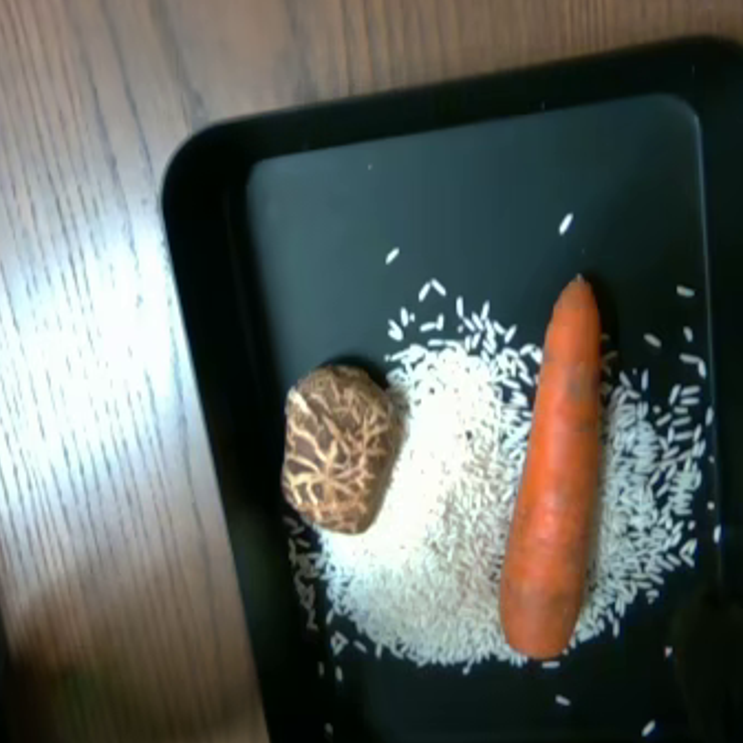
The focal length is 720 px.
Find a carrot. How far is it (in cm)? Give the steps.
Location: (550, 532)
Opposite edges: (532, 655), (588, 287)
Apparent span = √((588 − 532)² + (655 − 287)²) = 372 px
Physical span ≈ 13.3 cm
Depth = focal length × physical span ÷ apparent span = 720 × 13.3 ÷ 372 = 25.7 cm
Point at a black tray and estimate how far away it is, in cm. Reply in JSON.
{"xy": [633, 137], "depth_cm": 23.7}
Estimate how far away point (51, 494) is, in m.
0.307
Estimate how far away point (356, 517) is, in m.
0.260
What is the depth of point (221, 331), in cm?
25.9
